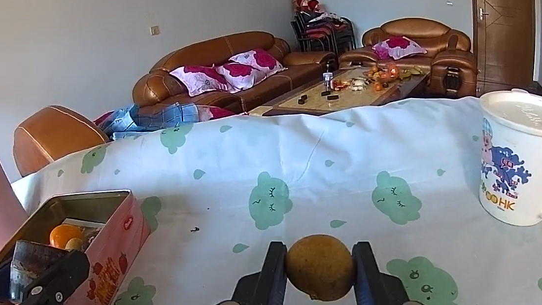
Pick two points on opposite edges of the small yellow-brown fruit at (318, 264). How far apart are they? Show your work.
Real span ≈ 2.6 cm
Endpoints: (314, 234), (325, 301)
Span in the image = √((325 − 314)² + (301 − 234)²) = 68 px
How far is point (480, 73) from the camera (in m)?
3.602
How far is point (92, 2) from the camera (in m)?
1.721
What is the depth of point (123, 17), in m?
2.036
